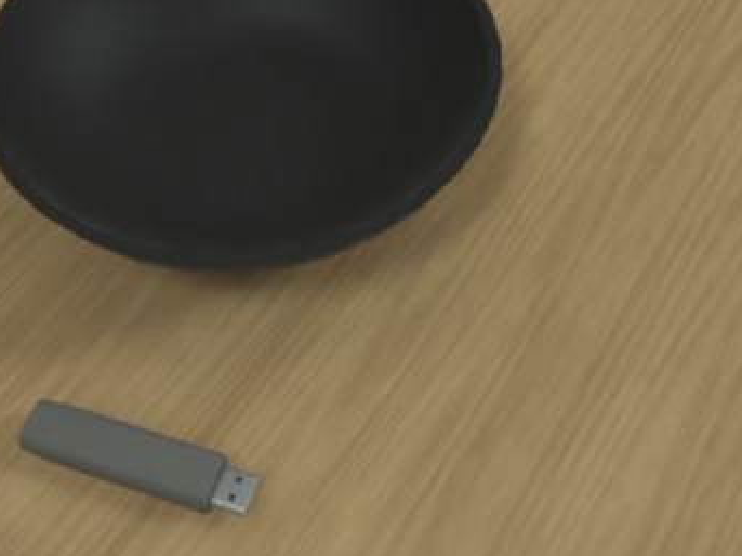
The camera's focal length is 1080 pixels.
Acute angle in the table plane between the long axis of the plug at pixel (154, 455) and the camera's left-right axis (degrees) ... 17
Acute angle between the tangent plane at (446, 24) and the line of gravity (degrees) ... 33
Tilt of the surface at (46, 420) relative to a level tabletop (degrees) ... 4
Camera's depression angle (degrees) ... 57
